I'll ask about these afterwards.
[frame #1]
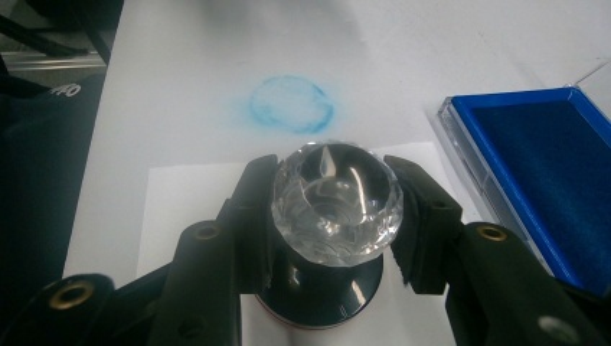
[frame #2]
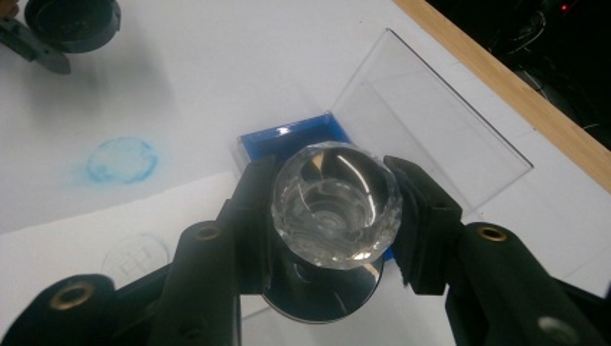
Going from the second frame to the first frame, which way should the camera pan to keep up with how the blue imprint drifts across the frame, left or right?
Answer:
Right.
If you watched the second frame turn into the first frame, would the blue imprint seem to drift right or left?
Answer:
Right.
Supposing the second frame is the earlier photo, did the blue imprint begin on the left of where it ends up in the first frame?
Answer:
Yes.
